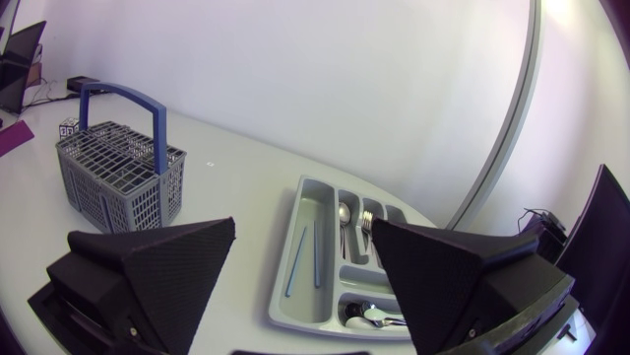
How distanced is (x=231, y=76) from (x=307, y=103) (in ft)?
0.956

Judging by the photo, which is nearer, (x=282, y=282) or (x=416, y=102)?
(x=282, y=282)

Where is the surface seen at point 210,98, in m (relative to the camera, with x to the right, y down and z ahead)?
(-0.360, -0.255, 0.761)

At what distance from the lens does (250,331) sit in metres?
0.220

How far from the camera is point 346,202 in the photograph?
534mm

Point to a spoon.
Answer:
[343,214]

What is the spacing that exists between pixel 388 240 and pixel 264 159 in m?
0.617

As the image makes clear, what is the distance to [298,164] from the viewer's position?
0.727 meters

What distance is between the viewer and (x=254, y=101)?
75.6 centimetres

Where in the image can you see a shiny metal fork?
(369, 222)

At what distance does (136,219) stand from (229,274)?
0.157 m

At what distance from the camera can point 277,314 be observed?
0.750ft

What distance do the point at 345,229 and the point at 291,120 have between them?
438 millimetres

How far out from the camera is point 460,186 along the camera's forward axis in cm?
80.4

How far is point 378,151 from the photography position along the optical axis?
2.576 feet

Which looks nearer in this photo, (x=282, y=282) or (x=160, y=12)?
(x=282, y=282)

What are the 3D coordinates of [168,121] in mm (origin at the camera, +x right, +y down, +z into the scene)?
(-489, -158, 680)

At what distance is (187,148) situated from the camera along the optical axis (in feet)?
1.866

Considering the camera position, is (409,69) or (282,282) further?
(409,69)
